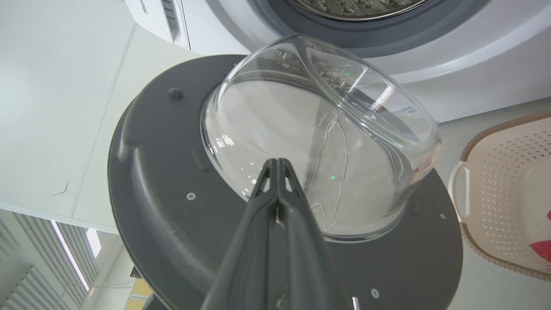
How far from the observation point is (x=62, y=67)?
113.1cm

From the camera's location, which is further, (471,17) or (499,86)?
(499,86)

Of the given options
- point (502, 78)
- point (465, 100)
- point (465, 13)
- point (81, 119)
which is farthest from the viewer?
point (81, 119)

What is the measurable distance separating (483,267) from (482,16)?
50.3 centimetres

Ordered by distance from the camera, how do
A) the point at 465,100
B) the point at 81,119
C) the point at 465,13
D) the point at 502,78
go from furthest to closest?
the point at 81,119, the point at 465,100, the point at 502,78, the point at 465,13

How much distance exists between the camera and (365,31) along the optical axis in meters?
0.419

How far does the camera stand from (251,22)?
0.408m

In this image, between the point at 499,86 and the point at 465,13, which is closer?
the point at 465,13

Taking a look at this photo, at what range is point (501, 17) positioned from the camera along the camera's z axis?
0.273 meters

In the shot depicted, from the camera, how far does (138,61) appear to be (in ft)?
3.995

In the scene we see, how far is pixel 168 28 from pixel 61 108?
44.10 inches

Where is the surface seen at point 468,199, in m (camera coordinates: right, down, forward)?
(0.393, 0.094, 0.413)

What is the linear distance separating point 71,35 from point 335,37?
1532 millimetres

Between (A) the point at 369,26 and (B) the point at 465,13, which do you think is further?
(A) the point at 369,26

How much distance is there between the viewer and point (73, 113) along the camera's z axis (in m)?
1.121

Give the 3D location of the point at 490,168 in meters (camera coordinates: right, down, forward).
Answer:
(0.455, 0.033, 0.426)

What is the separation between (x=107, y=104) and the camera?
1.162 metres

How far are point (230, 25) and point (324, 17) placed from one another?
193 millimetres

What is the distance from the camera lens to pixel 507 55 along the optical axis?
0.318 m

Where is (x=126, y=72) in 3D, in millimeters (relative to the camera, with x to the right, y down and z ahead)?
(-836, -460, 1199)

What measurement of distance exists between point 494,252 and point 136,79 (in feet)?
5.129

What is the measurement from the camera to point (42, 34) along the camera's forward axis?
112.8 centimetres

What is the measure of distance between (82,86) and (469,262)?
5.791 feet
